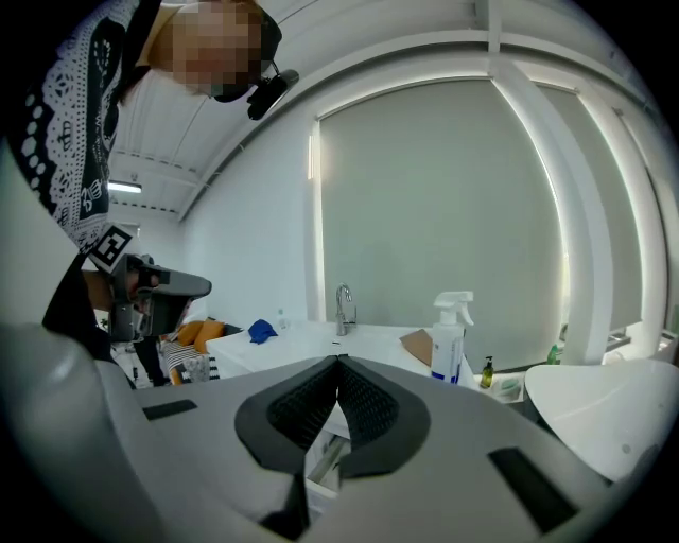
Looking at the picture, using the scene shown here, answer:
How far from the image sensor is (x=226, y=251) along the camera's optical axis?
1510 mm

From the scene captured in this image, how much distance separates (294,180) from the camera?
1041mm

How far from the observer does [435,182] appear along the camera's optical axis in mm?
754

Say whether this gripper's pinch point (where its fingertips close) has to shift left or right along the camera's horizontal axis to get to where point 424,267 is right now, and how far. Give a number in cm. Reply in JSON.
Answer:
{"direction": "right", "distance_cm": 46.5}

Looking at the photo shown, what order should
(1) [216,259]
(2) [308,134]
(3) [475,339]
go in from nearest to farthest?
1. (3) [475,339]
2. (2) [308,134]
3. (1) [216,259]

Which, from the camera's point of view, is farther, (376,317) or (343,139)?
(343,139)

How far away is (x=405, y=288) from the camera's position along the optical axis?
0.846 metres

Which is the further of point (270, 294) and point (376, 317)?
point (270, 294)

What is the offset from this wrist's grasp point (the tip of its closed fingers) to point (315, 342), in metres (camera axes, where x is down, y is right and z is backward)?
(0.265, -0.114, -0.637)

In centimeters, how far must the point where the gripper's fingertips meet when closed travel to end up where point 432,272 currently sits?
84.4

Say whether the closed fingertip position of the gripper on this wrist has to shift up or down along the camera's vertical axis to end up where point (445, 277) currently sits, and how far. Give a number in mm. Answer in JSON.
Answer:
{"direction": "up", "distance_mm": 53}

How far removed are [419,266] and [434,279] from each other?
0.105 metres

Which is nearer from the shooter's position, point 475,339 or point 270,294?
point 475,339

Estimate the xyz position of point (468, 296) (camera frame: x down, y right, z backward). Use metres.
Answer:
(0.032, 0.214, -0.223)

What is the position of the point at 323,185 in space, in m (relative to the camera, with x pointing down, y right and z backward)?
(-0.709, -0.132, -1.114)

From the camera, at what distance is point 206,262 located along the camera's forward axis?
1850mm

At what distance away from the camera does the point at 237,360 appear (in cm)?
48.6

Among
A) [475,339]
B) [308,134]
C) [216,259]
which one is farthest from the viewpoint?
[216,259]

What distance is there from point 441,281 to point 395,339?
41.1 cm

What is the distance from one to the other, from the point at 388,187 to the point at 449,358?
3.154 ft

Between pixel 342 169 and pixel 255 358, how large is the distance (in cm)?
126.8

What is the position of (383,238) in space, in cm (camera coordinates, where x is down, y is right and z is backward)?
(-23.2, 25.5, -90.4)

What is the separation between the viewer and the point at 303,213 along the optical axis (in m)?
0.976

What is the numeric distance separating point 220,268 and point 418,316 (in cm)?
201.0

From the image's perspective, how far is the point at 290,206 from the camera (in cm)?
104.3

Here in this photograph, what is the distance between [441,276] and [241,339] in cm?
109.9

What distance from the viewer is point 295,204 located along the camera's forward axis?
1019 mm
